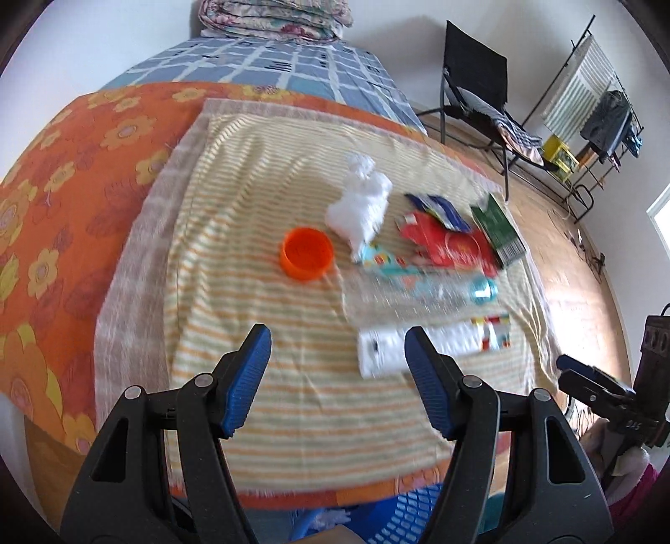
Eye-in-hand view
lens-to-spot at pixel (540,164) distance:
87.3cm
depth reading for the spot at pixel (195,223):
22.3cm
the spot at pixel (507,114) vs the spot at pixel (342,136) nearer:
The spot at pixel (342,136)
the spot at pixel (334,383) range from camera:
19.6cm
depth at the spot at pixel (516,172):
165.6cm
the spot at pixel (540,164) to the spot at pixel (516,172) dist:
98.1cm
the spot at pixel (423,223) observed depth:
29.1cm
